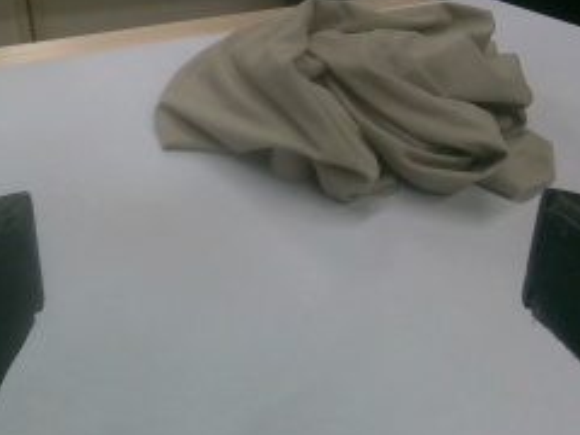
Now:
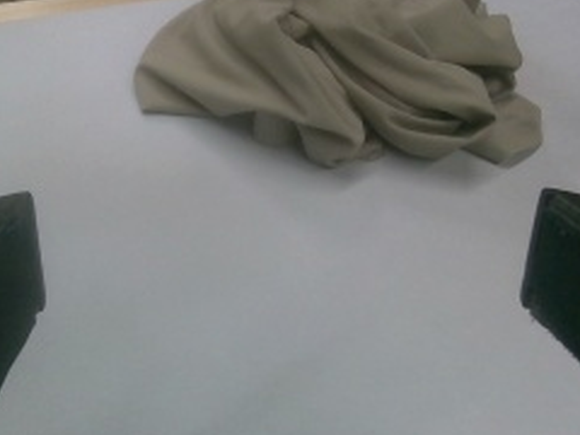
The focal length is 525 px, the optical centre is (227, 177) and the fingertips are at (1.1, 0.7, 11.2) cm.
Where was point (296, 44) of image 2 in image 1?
[311, 83]
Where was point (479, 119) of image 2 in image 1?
[491, 155]
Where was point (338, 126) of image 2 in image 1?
[353, 162]
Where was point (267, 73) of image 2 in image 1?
[283, 111]
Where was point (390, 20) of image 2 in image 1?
[402, 60]
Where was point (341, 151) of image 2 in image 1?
[356, 186]
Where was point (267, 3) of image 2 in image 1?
[283, 44]
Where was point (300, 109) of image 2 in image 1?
[316, 146]
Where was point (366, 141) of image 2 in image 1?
[380, 176]
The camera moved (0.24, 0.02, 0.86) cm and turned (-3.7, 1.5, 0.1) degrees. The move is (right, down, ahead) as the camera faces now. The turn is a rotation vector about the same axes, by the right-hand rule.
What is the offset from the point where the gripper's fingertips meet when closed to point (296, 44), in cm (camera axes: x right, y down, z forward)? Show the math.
Same point in image 1: (311, 83)
Lens distortion: small
Corrected for the turn = (311, 83) rotated by (3.7, -1.5, -0.1) degrees = (298, 48)
Parallax in y = 48 - 44 = 4 px, too small to triangulate
Depth ~ 28.1 cm
Right of the camera = (x - centre x) * depth / focal length = (296 - 227) * 28.1 / 525 = 3.7 cm
Down from the camera = (y - centre y) * depth / focal length = (44 - 177) * 28.1 / 525 = -7.1 cm
From the fingertips = (right, down, depth) - fingertips = (3.7, -7.1, 28.1) - (1.1, 0.7, 11.2) = (2.6, -7.8, 16.9) cm
If I closed now, would that point be between the fingertips? no
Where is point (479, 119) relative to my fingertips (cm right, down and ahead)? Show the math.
Same point in image 1: (491, 155)
Lens distortion: small
Corrected for the turn = (491, 155) rotated by (3.7, -1.5, -0.1) degrees = (475, 121)
Parallax in x = 475 - 479 = -4 px, too small to triangulate
Depth ~ 27.6 cm
Right of the camera ~ 13.4 cm
Down from the camera ~ -3.1 cm
From the fingertips = (right, down, depth) - fingertips = (13.4, -3.1, 27.6) - (1.1, 0.7, 11.2) = (12.3, -3.8, 16.4) cm
If I closed now, would that point be between the fingertips? no
